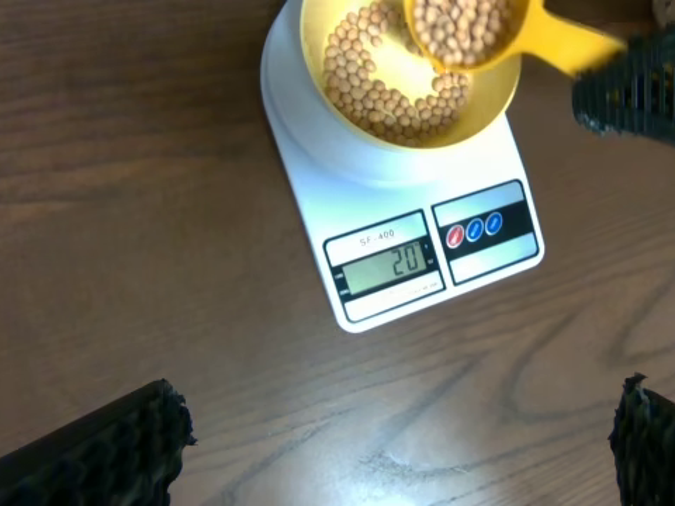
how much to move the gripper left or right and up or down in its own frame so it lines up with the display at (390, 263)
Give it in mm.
It's 9 mm to the left and 61 mm down in the gripper's frame.
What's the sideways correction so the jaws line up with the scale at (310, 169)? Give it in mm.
My estimate is 57 mm to the left.
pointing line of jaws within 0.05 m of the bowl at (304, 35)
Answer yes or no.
No.
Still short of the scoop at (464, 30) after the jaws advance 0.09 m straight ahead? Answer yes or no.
Yes.
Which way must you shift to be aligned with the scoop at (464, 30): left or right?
The answer is right.
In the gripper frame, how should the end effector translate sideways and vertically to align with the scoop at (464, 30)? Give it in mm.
The sideways and vertical offset from the gripper's axis to the scoop at (464, 30) is 28 mm to the right and 72 mm up.
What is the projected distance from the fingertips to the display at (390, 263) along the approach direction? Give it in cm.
18.7 cm or so.
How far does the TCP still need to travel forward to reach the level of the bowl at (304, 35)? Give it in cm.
That'd be 18.3 cm.
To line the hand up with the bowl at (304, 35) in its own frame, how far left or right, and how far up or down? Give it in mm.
In the gripper's own frame, pointing the fingers straight at the bowl at (304, 35) calls for a shift of 50 mm to the left and 70 mm up.
